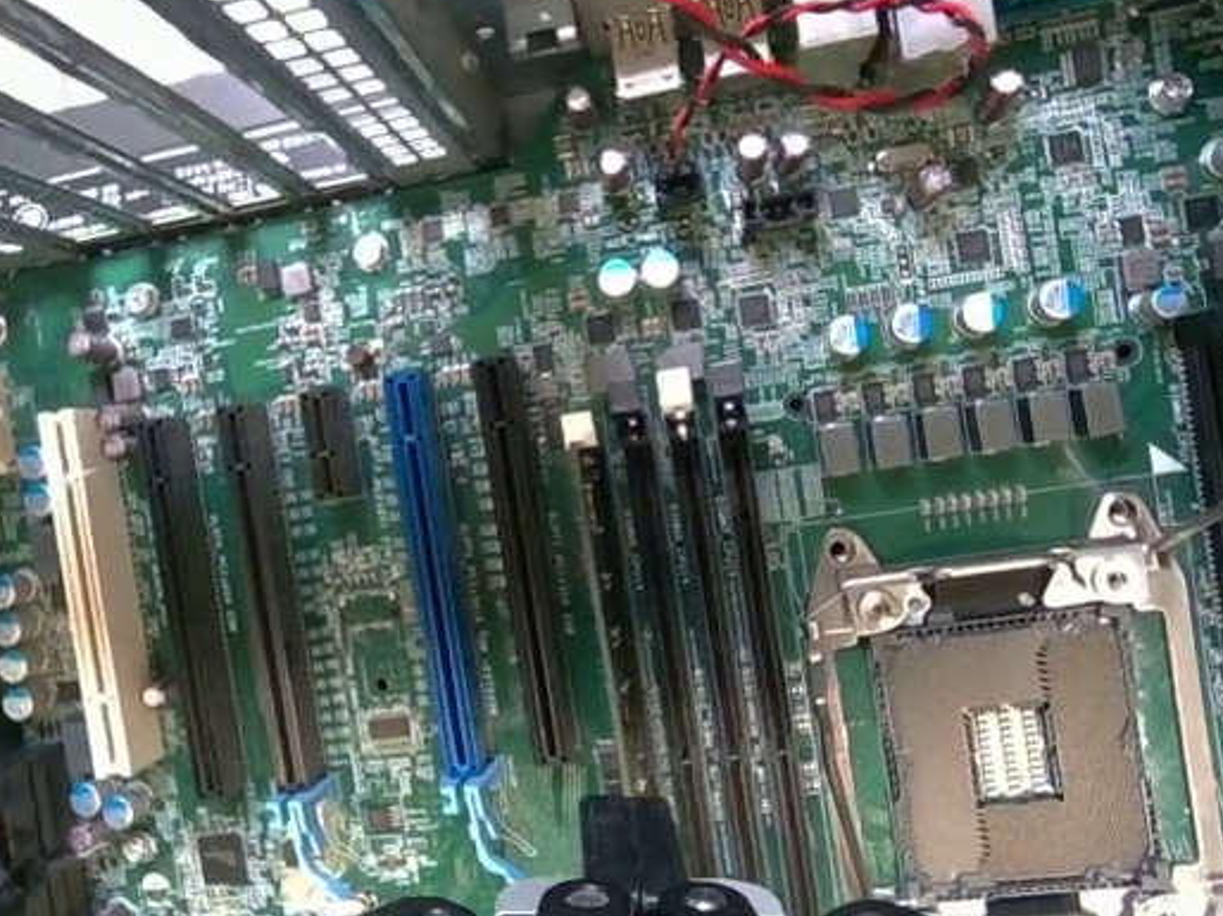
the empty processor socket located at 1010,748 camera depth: 19.7 cm
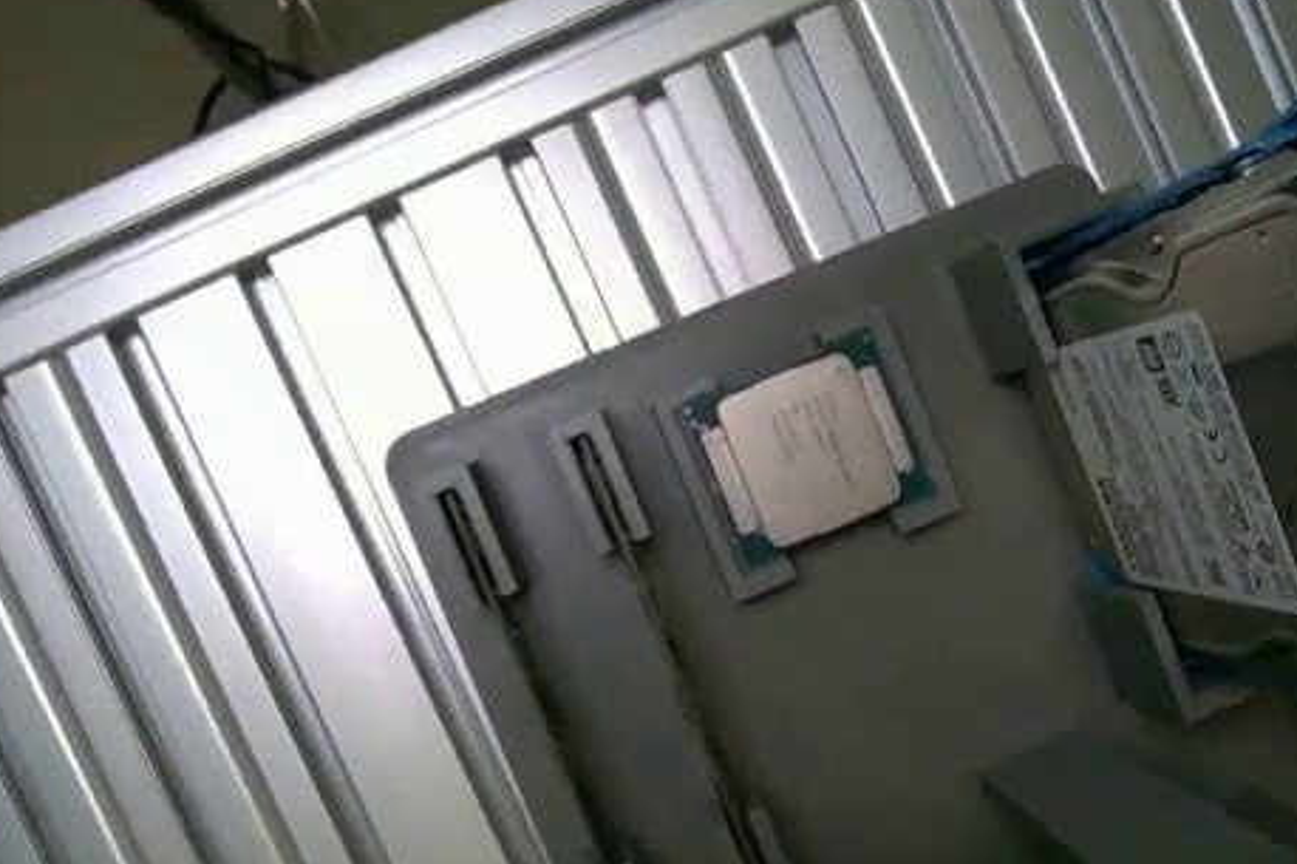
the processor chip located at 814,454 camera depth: 28.8 cm
